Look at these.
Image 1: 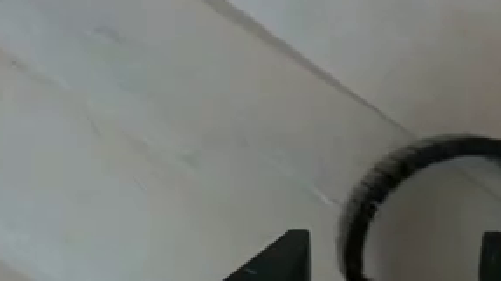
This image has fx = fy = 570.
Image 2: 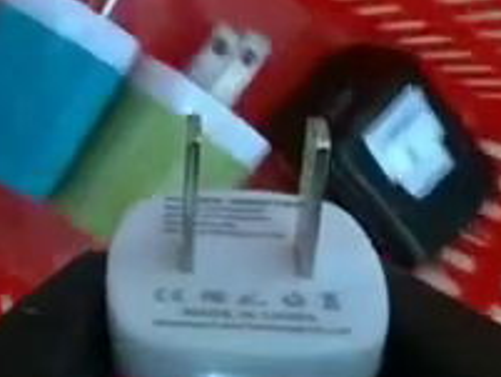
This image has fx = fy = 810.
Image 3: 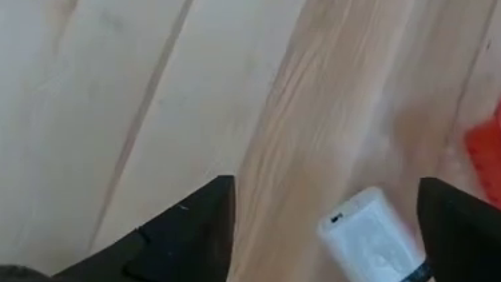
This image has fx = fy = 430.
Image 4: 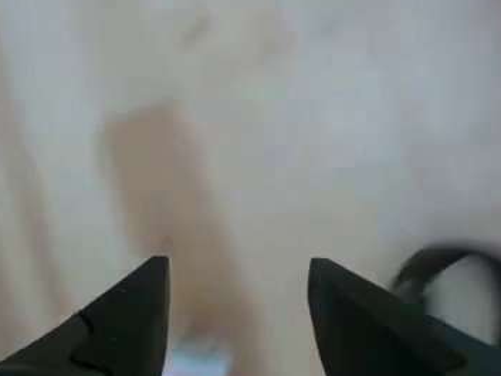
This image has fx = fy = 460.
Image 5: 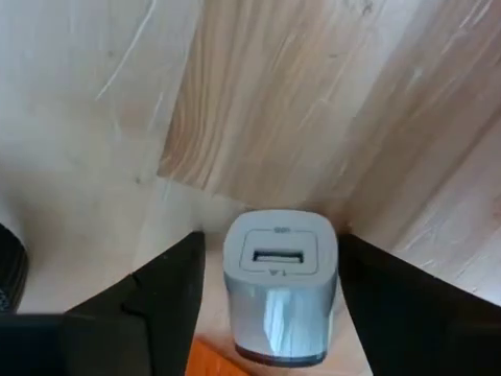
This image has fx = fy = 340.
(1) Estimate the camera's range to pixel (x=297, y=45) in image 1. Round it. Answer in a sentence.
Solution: Along the camera's viewing axis, pixel (x=297, y=45) in image 1 is 14 centimeters out.
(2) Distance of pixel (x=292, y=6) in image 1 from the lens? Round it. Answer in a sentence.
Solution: Pixel (x=292, y=6) in image 1 lies at roughly 14 centimeters from the camera.
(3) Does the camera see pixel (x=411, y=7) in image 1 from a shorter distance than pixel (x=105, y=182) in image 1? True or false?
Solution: true
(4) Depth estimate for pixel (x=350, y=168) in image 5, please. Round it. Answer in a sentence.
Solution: Measured from the camera, pixel (x=350, y=168) in image 5 is 9 centimeters away.
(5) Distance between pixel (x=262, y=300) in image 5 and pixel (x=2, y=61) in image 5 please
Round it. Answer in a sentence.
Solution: The segment joining pixel (x=262, y=300) in image 5 and pixel (x=2, y=61) in image 5 has a length of 8 centimeters.
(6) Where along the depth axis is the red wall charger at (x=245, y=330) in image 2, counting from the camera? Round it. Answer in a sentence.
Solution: The camera is separated from the red wall charger at (x=245, y=330) in image 2 by 8 centimeters.
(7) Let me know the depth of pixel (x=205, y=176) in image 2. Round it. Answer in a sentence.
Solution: Pixel (x=205, y=176) in image 2 sits 15 centimeters from the camera.
